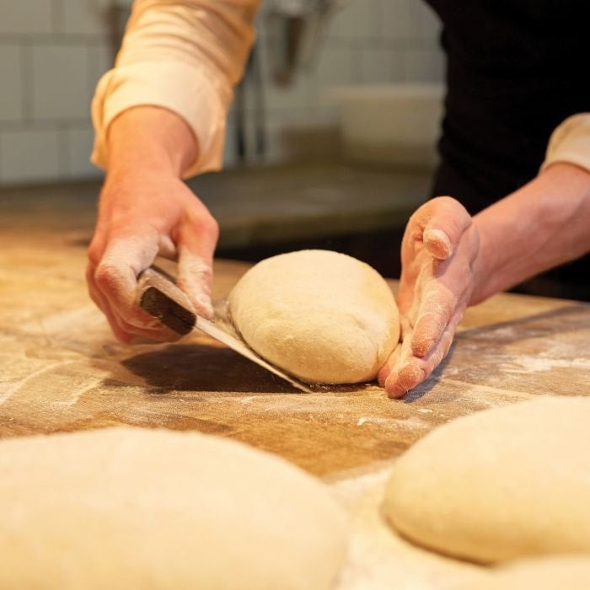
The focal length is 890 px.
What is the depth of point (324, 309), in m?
0.955
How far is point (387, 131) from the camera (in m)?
2.719
